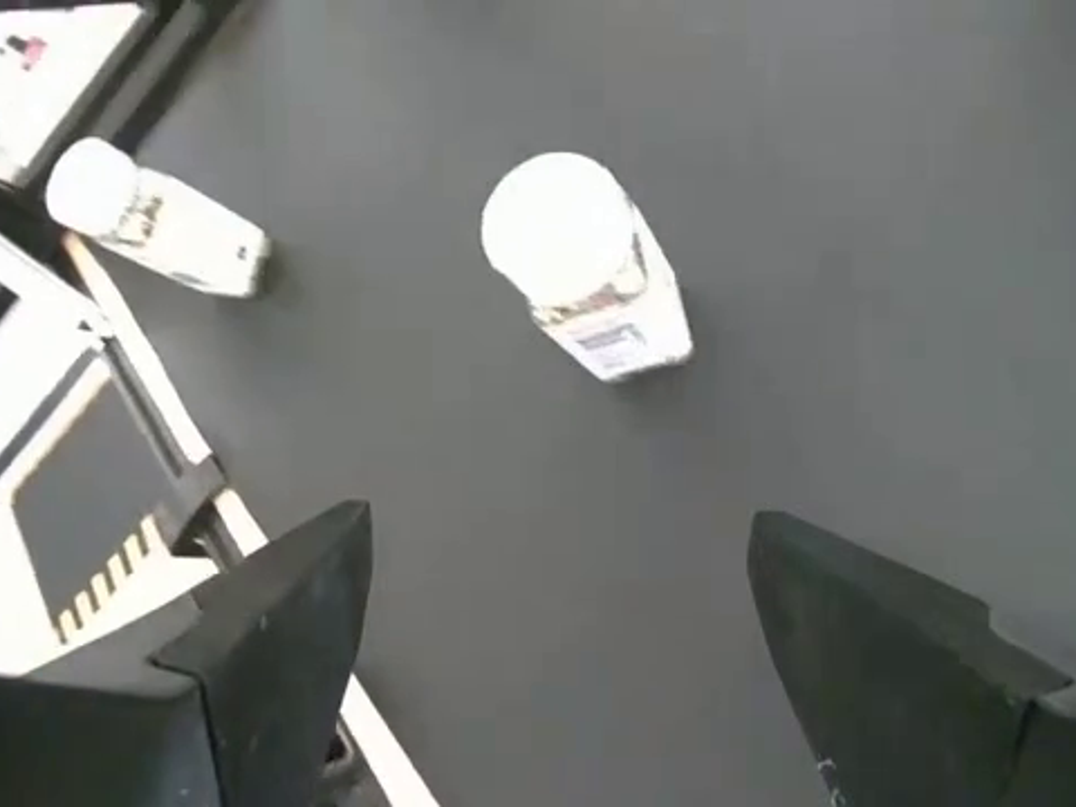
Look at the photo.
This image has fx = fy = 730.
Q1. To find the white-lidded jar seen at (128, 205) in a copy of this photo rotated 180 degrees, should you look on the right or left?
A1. right

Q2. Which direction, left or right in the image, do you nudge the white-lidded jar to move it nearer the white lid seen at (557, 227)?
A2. right

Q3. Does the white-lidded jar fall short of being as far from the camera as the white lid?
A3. no

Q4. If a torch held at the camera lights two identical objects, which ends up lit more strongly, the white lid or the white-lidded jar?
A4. the white lid

